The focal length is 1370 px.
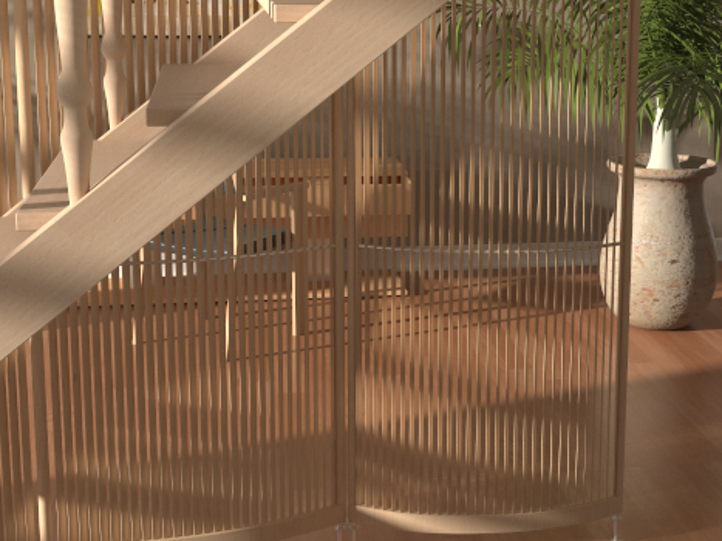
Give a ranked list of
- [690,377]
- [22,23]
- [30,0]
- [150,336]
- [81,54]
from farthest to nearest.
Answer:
[30,0] > [690,377] > [150,336] > [22,23] > [81,54]

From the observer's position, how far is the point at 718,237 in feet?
23.6

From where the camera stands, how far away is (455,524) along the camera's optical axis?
3.65 m

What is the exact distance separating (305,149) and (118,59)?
55cm

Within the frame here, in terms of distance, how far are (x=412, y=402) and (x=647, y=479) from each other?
40.9 inches

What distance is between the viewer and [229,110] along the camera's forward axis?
7.33 feet

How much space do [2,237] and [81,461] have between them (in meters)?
0.77

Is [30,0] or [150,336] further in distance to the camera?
[30,0]

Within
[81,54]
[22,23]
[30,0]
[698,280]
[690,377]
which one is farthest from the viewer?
[30,0]

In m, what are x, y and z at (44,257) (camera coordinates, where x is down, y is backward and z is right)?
(-0.02, -2.26, -0.50)

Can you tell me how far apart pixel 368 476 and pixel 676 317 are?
247 centimetres

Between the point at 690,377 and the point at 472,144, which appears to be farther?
the point at 690,377

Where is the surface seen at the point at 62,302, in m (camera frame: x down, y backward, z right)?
(0.05, -2.28, -0.47)

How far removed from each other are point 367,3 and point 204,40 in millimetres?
1155

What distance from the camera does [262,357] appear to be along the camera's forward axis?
3530 millimetres

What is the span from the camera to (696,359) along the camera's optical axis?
5.46 m

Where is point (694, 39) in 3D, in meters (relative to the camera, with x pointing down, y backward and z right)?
(-0.96, -5.56, 1.38)

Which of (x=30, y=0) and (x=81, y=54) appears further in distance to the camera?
(x=30, y=0)

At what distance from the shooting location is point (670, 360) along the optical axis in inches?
214

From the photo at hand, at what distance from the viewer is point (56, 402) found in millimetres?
3450

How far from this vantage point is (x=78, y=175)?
7.38ft

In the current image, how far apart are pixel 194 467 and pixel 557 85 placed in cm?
356

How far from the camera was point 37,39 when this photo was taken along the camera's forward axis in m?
3.25
